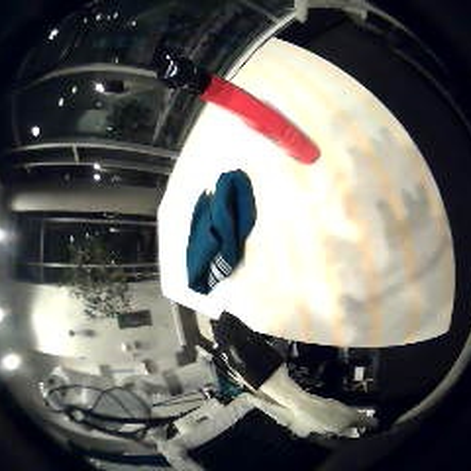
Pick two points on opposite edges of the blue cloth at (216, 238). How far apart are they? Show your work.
Actual span ~ 32.3 cm
Edge pixels: (198, 292), (239, 171)
Span in pixels = sqrt((239 - 198)**2 + (292 - 171)**2) = 128 px
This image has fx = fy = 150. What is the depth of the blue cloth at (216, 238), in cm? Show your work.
Distance from the camera = focal length * actual span / span in pixels = 150 * 32.3 / 128 = 37.9 cm
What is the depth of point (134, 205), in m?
2.545
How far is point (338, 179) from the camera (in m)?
0.203
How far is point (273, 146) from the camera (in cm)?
31.8
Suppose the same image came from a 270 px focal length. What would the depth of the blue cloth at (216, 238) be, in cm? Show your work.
Distance from the camera = focal length * actual span / span in pixels = 270 * 32.3 / 128 = 68.1 cm
